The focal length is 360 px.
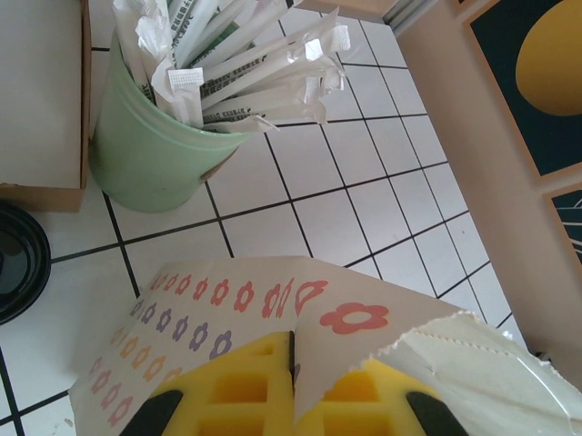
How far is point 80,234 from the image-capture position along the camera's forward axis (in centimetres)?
30.3

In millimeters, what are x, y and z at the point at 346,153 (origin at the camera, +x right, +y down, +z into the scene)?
(82, -98, 523)

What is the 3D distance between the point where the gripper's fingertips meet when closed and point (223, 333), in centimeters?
5.1

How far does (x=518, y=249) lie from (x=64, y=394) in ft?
2.40

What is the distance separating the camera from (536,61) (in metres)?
0.60

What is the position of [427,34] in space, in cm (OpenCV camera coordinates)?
(27.8, -37.2, 71.5)

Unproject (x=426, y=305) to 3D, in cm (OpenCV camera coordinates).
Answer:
(2.7, 1.7, 7.1)

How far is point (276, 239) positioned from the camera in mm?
413

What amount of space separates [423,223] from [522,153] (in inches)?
9.66

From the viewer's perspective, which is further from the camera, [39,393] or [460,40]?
[460,40]

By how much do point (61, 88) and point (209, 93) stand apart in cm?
14.1

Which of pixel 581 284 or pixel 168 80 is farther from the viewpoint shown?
pixel 581 284

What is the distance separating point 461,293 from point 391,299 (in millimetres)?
575

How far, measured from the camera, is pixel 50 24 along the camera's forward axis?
31.1 centimetres

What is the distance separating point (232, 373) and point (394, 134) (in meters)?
0.59

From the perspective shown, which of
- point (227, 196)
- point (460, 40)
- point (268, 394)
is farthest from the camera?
point (460, 40)

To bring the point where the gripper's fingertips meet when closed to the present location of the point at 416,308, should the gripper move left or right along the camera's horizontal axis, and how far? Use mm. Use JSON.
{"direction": "right", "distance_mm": 24}

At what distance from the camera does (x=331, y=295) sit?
0.09 meters

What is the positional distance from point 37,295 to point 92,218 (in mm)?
81

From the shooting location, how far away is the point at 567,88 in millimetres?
576

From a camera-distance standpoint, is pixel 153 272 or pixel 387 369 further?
pixel 153 272

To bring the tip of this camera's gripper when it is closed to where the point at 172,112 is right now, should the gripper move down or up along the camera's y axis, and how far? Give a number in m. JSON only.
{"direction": "up", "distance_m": 0.094}

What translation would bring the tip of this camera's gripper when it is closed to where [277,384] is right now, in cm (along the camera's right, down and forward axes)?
(-0.4, -0.3, -2.7)

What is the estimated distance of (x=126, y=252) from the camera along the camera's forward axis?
32.0cm

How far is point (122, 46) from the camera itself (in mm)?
184

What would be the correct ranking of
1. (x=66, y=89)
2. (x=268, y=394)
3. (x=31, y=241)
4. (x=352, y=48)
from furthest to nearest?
(x=352, y=48) > (x=66, y=89) > (x=31, y=241) > (x=268, y=394)

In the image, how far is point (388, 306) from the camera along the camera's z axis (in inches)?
2.92
